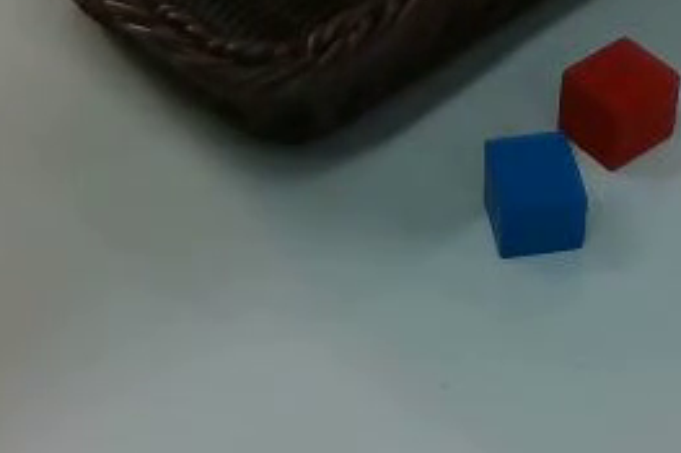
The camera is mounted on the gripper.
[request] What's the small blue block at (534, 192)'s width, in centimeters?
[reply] 3.3cm
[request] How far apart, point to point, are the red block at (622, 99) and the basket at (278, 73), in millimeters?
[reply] 122mm
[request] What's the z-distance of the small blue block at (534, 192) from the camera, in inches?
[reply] 20.1in
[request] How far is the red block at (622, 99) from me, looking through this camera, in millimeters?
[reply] 535mm
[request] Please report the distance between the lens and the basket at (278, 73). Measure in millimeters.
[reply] 493mm
